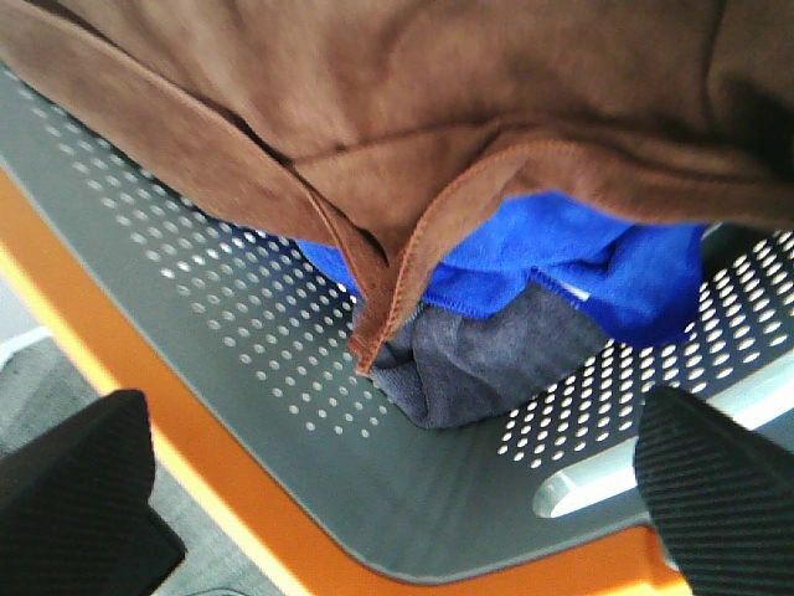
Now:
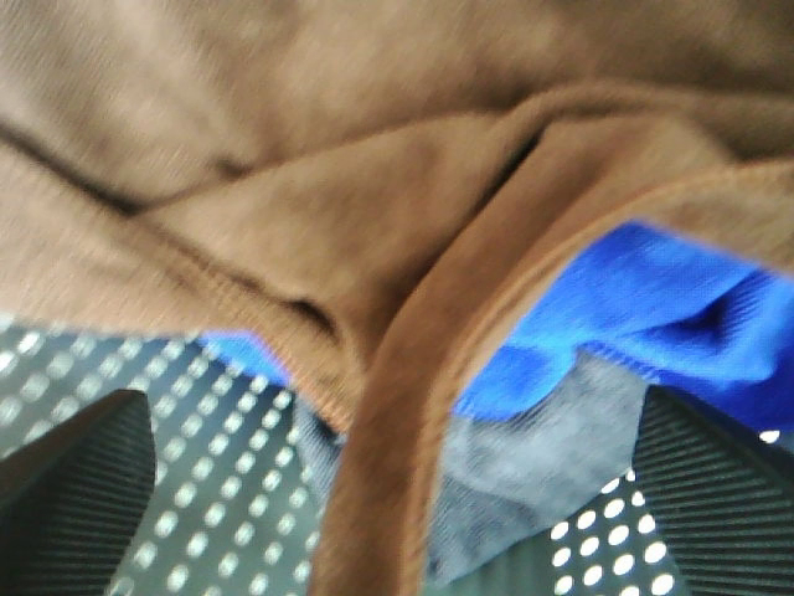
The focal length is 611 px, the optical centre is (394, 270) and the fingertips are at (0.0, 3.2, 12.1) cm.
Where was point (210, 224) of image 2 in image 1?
[323, 175]
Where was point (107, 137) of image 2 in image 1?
[280, 122]
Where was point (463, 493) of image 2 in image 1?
[452, 371]
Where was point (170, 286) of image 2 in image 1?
[297, 206]
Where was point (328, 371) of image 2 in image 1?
[375, 281]
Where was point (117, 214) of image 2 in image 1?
[276, 163]
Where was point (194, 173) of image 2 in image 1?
[320, 146]
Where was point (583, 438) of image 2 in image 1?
[531, 341]
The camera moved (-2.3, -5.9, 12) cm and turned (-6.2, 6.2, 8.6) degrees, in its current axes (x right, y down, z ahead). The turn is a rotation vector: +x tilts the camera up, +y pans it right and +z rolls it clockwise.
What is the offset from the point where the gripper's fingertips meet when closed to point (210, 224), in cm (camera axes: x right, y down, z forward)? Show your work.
In image 1: (323, 175)
Lens distortion: small
Corrected for the turn = (323, 175) rotated by (6.2, -6.2, -8.6) degrees = (233, 121)
Parallax in y = 121 - 224 = -103 px
Pixels from centre = 121 - 270 = -149 px
Depth = (focal length · move down - pixels from centre · move ahead) / parallax = (611 · (-5.9) - (-149) · 12) / (-103) = (-3604.9 - (-1788)) / (-103) = -1816.9 / (-103) = 17.6 cm
Right of the camera = (x - centre x) · depth / focal length = (210 - 394) · 17.6 / 611 = -5.3 cm
Down from the camera = (y - centre y) · depth / focal length = (224 - 270) · 17.6 / 611 = -1.3 cm
Offset = (right, down, depth) - fingertips = (-5.3, -1.3, 17.6) - (0.0, 3.2, 12.1) = (-5.3, -4.5, 5.5) cm
Is that point where the fingertips would close? no
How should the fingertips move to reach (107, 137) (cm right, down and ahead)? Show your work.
In image 1: (280, 122)
Lens distortion: small
Corrected for the turn = (280, 122) rotated by (6.2, -6.2, -8.6) degrees = (178, 70)
Parallax in x = 178 - 107 = 71 px
Pixels from centre = 178 - 394 = -216 px
Depth = (focal length · move right - pixels from centre · move ahead) / parallax = (611 · (-2.3) - (-216) · 12) / 71 = (-1405.3 - (-2592)) / 71 = 1186.7 / 71 = 16.7 cm
Right of the camera = (x - centre x) · depth / focal length = (107 - 394) · 16.7 / 611 = -7.8 cm
Down from the camera = (y - centre y) · depth / focal length = (137 - 270) · 16.7 / 611 = -3.6 cm
Offset = (right, down, depth) - fingertips = (-7.8, -3.6, 16.7) - (0.0, 3.2, 12.1) = (-7.8, -6.8, 4.6) cm
Is that point where the fingertips would close? no
